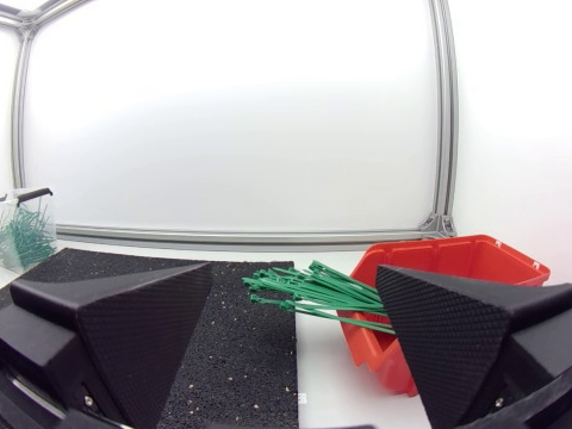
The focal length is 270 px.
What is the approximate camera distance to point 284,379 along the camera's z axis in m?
0.247

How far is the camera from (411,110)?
22.30 inches

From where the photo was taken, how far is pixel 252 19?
512 millimetres

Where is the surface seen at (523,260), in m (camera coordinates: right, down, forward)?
(0.285, 0.061, 0.230)

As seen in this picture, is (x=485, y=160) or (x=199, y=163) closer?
(x=485, y=160)

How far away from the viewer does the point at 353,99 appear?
22.38 inches

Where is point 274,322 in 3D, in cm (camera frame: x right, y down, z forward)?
(-1.6, 14.6, 34.6)

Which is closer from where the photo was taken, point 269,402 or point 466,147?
point 269,402

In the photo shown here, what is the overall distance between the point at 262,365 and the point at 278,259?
319 millimetres

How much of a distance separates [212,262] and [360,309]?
1.105 feet

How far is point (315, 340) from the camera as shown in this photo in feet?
1.058

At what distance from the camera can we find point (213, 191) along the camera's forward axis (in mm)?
630

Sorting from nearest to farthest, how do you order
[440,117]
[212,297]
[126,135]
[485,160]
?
[212,297]
[485,160]
[440,117]
[126,135]

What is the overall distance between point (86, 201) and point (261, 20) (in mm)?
687

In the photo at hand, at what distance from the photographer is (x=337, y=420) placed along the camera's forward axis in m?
0.201

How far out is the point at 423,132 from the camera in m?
0.579

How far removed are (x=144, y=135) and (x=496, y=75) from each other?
0.795 metres
